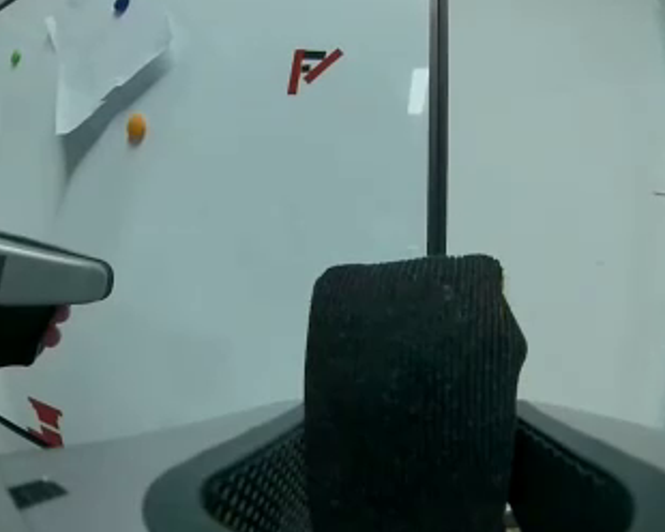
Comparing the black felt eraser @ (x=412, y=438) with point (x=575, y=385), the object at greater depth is point (x=575, y=385).
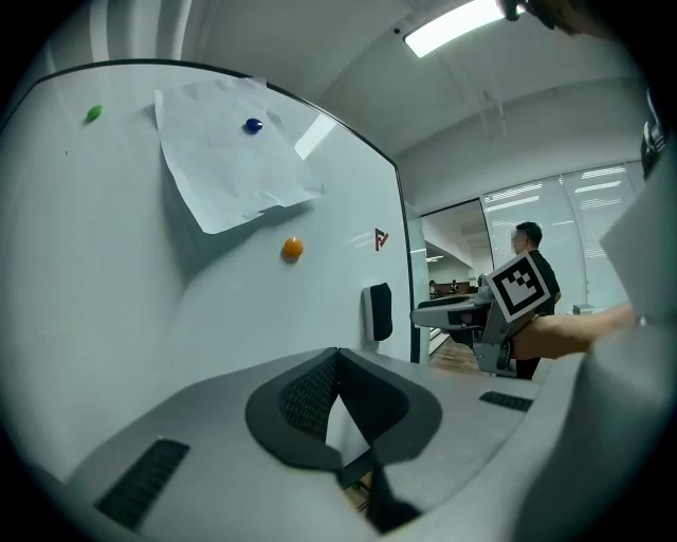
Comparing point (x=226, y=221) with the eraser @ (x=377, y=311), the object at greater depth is the eraser @ (x=377, y=311).
